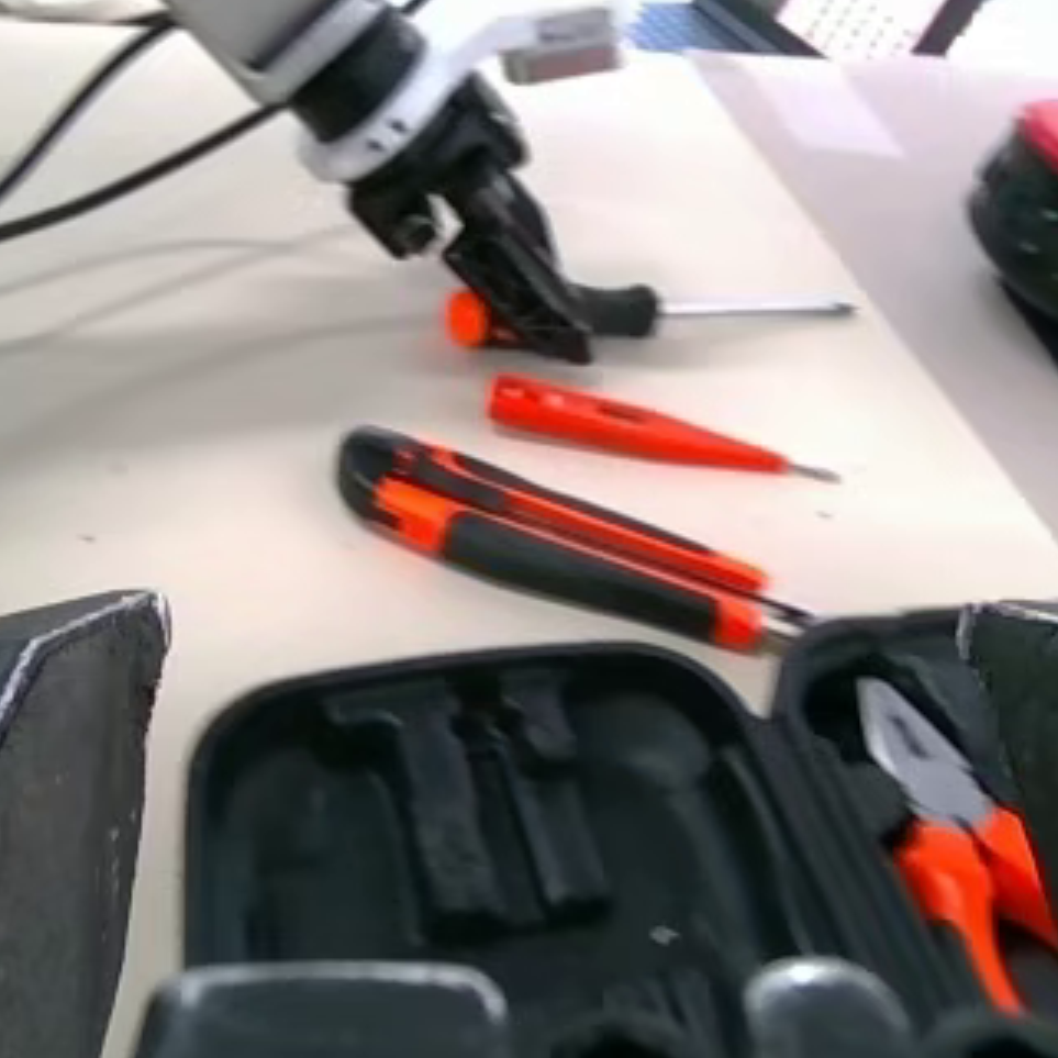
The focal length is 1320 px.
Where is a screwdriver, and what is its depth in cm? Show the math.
Location: (522, 403)
Endpoints: (489, 396), (839, 476)
Size in the image = sqrt((839 - 489)^2 + (476 - 396)^2) = 359 px
Real size: about 12.7 cm
Depth = focal length * real size / size in the image = 1320 * 12.7 / 359 = 46.7 cm
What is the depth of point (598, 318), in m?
0.486
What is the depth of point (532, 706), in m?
0.330
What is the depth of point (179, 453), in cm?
41.6
